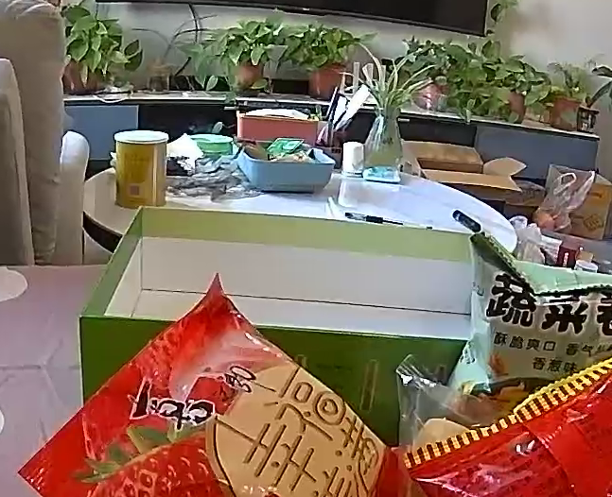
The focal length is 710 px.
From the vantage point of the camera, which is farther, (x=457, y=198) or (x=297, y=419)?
(x=457, y=198)

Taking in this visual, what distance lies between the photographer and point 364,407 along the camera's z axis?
13.71 inches

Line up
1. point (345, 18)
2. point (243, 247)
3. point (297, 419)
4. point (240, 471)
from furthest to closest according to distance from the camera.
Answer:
point (345, 18) → point (243, 247) → point (297, 419) → point (240, 471)

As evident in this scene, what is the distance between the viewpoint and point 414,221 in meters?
1.181

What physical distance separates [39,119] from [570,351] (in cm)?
59.6

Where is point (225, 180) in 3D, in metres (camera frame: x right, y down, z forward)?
(-0.140, -0.121, 1.252)

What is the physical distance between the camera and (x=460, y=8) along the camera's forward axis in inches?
111.42

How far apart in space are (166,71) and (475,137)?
1222 millimetres

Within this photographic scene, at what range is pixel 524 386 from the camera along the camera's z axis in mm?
291

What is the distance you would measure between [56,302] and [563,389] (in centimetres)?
37.3

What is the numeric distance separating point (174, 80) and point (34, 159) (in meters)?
1.939

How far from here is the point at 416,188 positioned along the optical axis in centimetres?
141.6

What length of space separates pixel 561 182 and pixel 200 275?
2.537 metres

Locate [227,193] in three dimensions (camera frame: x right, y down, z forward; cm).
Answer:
(-13.4, -9.7, 123.1)

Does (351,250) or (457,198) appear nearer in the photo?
(351,250)

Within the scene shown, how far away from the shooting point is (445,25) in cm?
283.9

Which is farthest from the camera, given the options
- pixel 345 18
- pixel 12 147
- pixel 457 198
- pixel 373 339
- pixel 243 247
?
pixel 345 18

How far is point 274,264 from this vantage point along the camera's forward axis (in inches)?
21.00

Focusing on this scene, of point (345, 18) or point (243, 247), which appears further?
point (345, 18)

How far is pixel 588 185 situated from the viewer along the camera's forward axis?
2.727 m

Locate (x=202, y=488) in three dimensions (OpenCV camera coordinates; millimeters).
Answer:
(-30, 72, 205)

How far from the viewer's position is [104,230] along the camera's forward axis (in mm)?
1000

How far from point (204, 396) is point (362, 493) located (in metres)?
0.068
